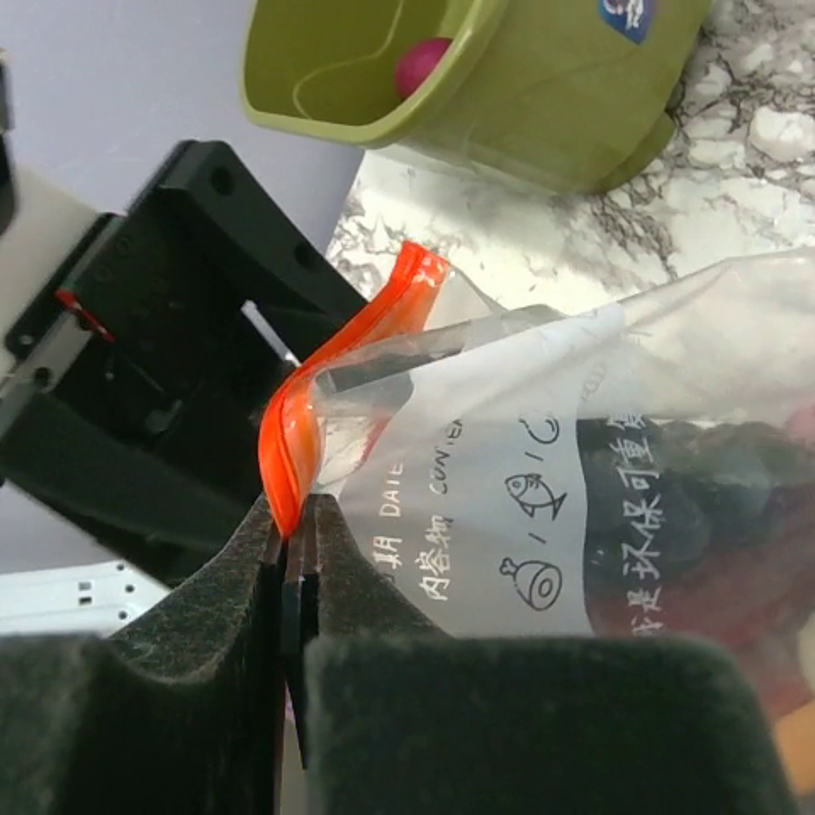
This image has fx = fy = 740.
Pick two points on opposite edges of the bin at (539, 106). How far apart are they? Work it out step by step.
Actual size ≈ 26.9 cm
Edge pixels: (243, 96), (669, 96)
Apparent size = 669 − 243 = 426 px
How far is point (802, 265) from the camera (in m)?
0.334
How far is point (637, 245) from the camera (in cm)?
42.0
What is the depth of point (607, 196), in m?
0.444
